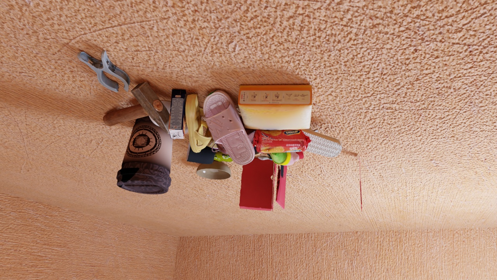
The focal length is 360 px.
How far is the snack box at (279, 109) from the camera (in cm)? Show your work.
Edges: (238, 106), (311, 106)
Real span: about 20.5 cm
Span in the image = 311 - 238 = 73 px
Depth = focal length * real span / span in the image = 360 * 20.5 / 73 = 101.1 cm
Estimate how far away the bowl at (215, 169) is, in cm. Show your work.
Edges: (196, 171), (230, 171)
Real span: about 15.0 cm
Span in the image = 230 - 196 = 34 px
Depth = focal length * real span / span in the image = 360 * 15.0 / 34 = 158.8 cm
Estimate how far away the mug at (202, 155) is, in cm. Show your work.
Edges: (187, 152), (214, 156)
Real span: about 10.2 cm
Span in the image = sqrt((214 - 187)^2 + (156 - 152)^2) = 27 px
Depth = focal length * real span / span in the image = 360 * 10.2 / 27 = 136.0 cm
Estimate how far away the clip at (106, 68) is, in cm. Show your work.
Edges: (81, 51), (117, 92)
Real span: about 14.1 cm
Span in the image = sqrt((117 - 81)^2 + (92 - 51)^2) = 55 px
Depth = focal length * real span / span in the image = 360 * 14.1 / 55 = 92.3 cm
